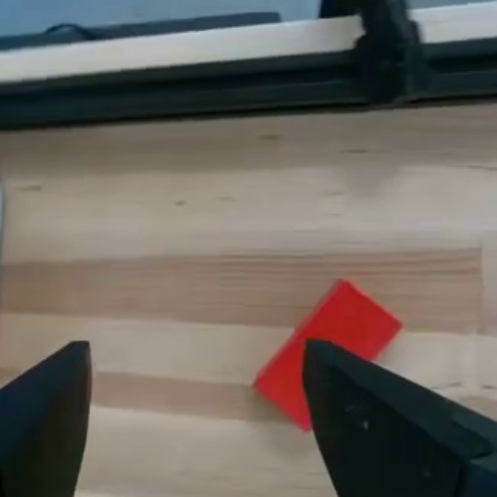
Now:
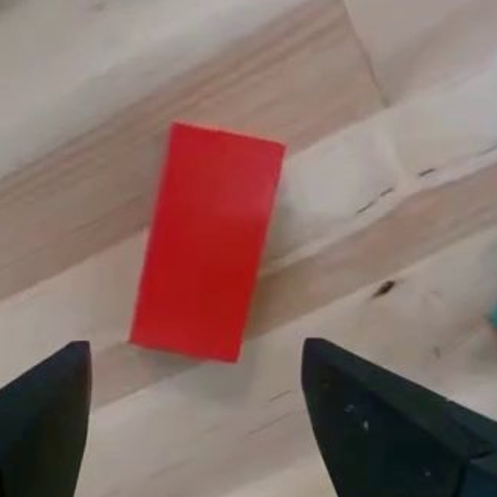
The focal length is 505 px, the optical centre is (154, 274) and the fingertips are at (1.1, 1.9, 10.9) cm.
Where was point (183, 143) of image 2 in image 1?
[341, 292]
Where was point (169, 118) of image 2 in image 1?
[339, 273]
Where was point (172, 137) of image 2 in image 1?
[336, 285]
